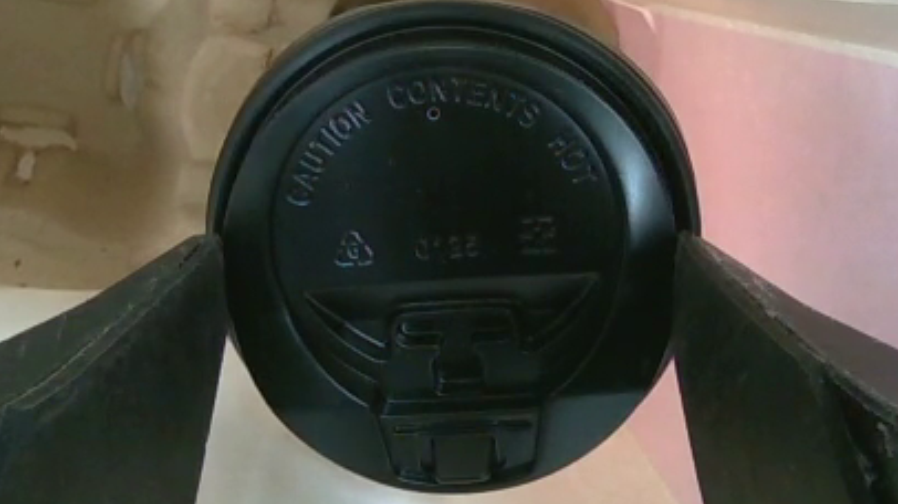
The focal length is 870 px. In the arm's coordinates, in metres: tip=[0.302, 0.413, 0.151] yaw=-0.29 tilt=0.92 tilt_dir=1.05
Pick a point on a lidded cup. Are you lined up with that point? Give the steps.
Lidded cup: pixel (452, 197)
Going straight down, the gripper lands at: (449, 257)
Offset right in the image: about 0.000 m
Offset up in the image: about 0.010 m
Image right, in the arm's axes = (cos(yaw), sin(yaw)) = (cos(-0.29), sin(-0.29)) = (0.958, -0.286)
Image up, in the arm's axes = (-sin(yaw), cos(yaw)) = (0.286, 0.958)
Move = offset right * image right + offset up * image up = 0.000 * (0.958, -0.286) + 0.010 * (0.286, 0.958) = (0.003, 0.010) m
Target = tip + move = (0.302, 0.413) + (0.003, 0.010) = (0.305, 0.423) m
Length of the move = sqrt(0.003^2 + 0.010^2) = 0.010 m
Lined up (within 0.02 m)? 0.010 < 0.02, so yes
